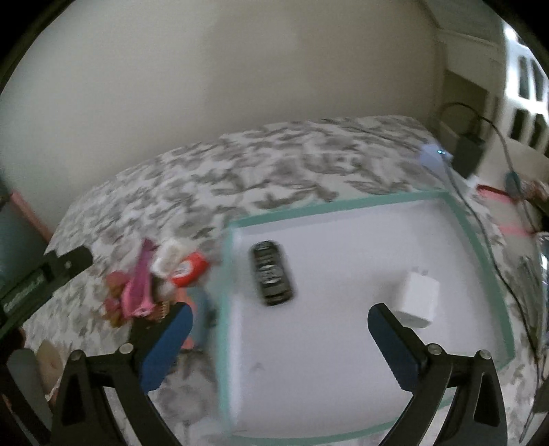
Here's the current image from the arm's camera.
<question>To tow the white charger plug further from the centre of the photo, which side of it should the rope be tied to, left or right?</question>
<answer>Right.</answer>
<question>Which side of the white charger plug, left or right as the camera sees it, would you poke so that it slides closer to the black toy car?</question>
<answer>Right.</answer>
